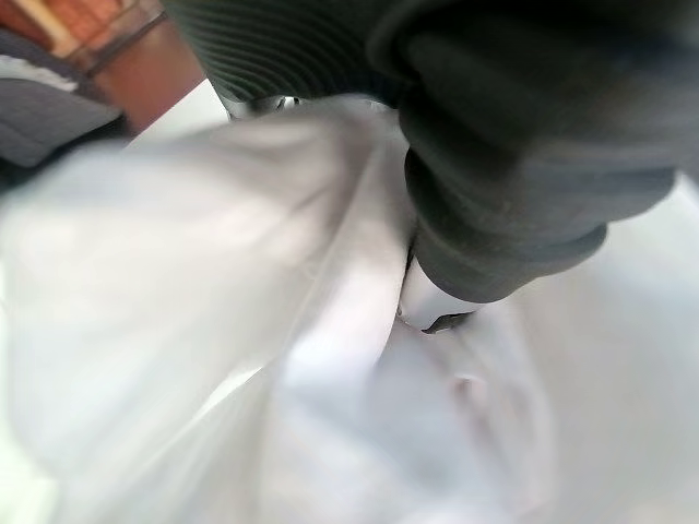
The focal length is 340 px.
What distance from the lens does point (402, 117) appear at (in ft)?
0.224

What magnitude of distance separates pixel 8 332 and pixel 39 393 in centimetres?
2.8

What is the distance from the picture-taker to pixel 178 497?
0.370ft

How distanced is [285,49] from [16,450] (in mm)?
188

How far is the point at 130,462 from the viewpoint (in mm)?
128

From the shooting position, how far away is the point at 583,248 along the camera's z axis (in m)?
0.071

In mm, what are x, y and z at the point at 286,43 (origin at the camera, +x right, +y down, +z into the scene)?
(-17, -56, 81)

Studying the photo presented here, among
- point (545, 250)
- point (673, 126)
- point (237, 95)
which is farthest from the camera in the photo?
point (237, 95)

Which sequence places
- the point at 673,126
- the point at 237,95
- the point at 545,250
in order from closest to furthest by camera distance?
the point at 673,126 < the point at 545,250 < the point at 237,95

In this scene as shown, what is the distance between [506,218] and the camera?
0.066m

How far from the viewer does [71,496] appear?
13.6cm

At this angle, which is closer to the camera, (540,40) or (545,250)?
(540,40)

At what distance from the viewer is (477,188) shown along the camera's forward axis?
0.212 feet

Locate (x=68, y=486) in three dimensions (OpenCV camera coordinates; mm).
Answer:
(-117, 83, 137)

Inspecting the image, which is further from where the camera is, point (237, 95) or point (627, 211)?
point (237, 95)

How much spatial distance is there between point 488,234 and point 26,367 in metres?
0.177

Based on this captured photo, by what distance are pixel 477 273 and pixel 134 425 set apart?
0.444 ft

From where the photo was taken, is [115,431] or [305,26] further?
[115,431]

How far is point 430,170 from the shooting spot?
7.3 centimetres

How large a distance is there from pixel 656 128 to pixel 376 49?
0.152 feet

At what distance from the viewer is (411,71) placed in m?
0.066

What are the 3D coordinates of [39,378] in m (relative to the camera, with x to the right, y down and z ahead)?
(-0.126, 0.038, 0.135)
